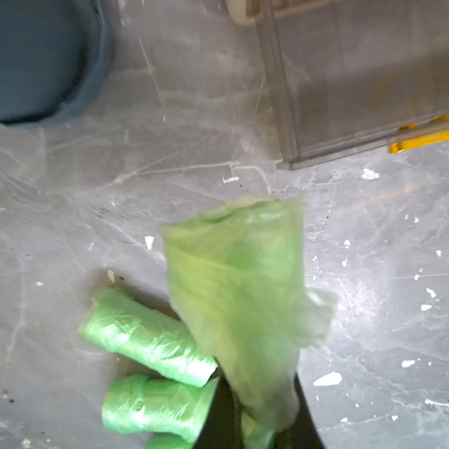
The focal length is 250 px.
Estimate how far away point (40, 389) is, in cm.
22.6
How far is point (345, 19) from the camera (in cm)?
19.8
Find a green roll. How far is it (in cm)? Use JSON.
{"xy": [126, 328], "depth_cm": 19.1}
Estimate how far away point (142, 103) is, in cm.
20.0
